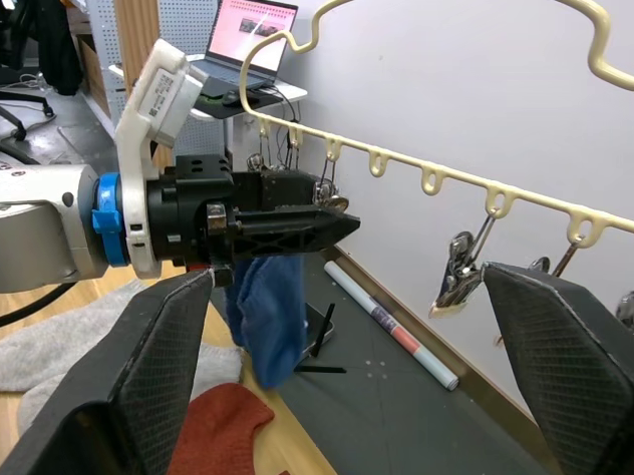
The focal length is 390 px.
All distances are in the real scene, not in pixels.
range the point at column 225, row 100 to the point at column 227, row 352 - 30.4 inches
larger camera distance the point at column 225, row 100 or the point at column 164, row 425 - the point at column 225, row 100
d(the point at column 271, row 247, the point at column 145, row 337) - 5.2 inches
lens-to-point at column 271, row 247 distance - 7.8 inches
